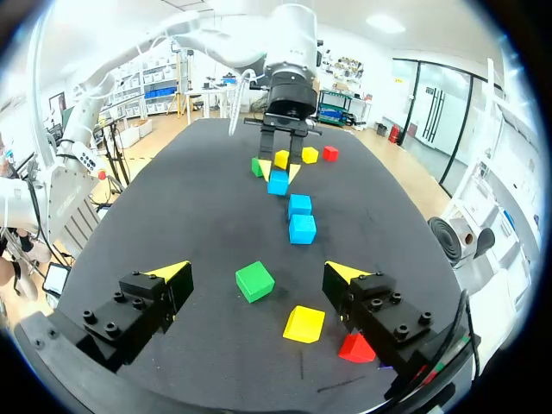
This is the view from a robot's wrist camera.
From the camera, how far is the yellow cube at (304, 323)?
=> Approx. 13.5 cm
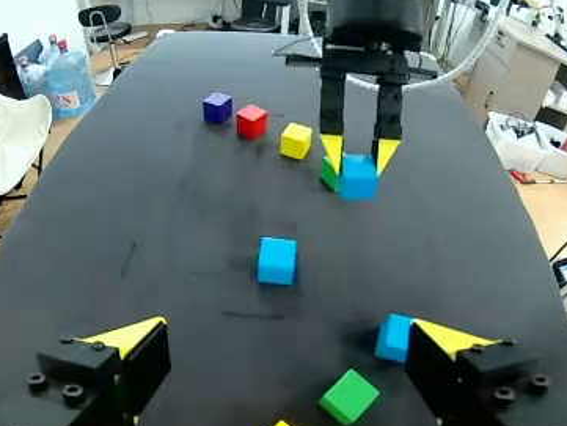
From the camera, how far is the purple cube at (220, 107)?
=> Approx. 43.1 cm
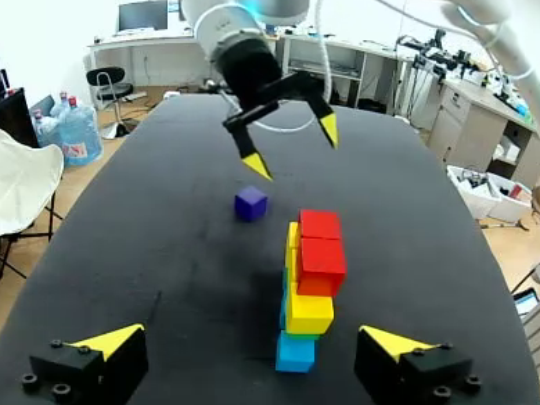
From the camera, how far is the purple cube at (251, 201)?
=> Approx. 37.8 cm
